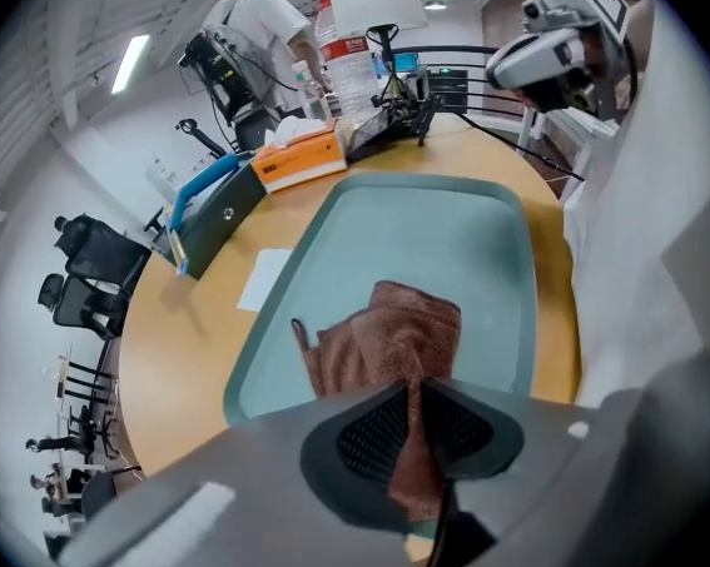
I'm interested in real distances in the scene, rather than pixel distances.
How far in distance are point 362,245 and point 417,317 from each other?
0.338 ft

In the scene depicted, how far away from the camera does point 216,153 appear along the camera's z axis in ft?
4.73

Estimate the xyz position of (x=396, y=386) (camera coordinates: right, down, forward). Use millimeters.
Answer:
(25, 60, 102)

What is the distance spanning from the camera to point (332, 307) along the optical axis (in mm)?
176

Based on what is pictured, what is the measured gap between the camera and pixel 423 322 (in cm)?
13.3

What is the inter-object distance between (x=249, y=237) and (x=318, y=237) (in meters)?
0.13

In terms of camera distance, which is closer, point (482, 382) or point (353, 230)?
point (482, 382)

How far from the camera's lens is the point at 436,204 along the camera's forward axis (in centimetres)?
20.9

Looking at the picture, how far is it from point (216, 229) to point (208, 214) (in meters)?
0.03

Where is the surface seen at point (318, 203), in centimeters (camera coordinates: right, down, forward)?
(-5.3, -12.1, 26.8)

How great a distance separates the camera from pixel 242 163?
0.29m

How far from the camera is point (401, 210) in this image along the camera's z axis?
0.22 metres

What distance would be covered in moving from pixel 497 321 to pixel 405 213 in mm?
149

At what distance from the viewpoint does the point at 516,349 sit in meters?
0.12

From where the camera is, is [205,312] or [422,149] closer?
[205,312]

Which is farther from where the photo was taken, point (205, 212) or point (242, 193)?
point (242, 193)

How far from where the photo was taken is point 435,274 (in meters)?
0.17

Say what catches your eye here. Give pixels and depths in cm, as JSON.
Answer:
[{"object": "brown cloth", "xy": [400, 328], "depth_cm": 12.9}]
